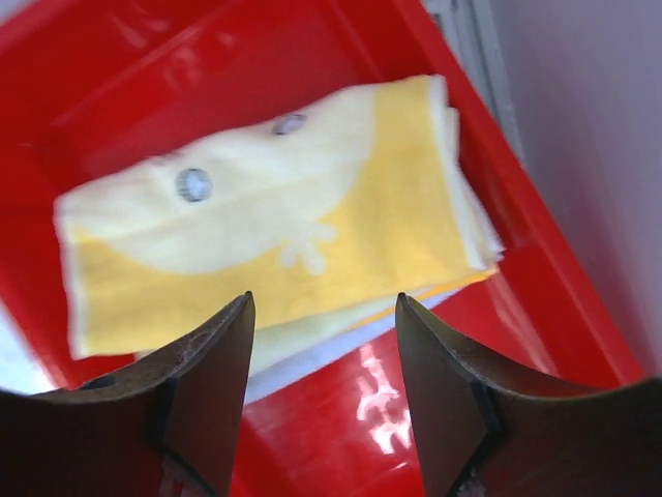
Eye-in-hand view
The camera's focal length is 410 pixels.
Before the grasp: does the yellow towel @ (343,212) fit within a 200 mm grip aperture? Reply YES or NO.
YES
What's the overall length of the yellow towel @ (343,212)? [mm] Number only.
245
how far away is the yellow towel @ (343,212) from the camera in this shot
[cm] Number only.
24.4
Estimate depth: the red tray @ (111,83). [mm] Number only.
286
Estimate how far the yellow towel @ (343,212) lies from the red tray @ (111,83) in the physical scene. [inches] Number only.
7.7
